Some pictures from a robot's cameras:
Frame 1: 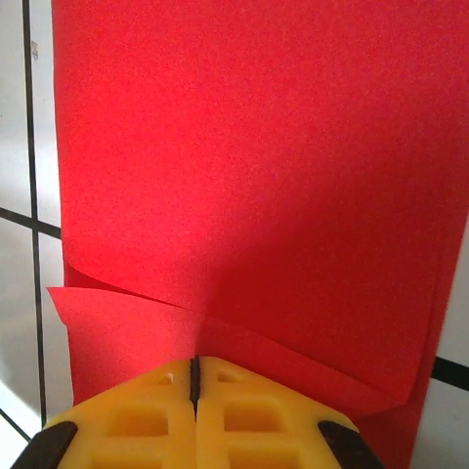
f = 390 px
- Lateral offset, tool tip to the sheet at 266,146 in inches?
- Right 0.5 in
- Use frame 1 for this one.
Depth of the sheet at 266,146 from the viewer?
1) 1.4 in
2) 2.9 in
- 2
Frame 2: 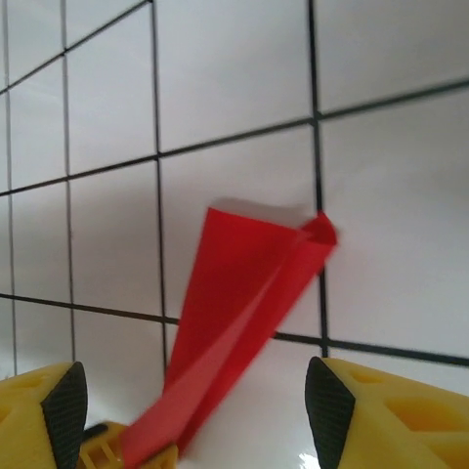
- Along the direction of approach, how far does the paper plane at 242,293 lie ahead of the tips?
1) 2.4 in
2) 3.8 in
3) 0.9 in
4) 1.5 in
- 2
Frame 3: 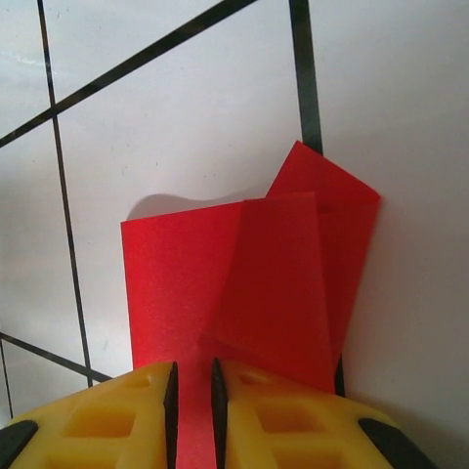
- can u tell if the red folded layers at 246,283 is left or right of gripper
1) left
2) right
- 2
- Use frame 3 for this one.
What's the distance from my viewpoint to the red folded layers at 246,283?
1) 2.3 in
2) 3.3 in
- 2
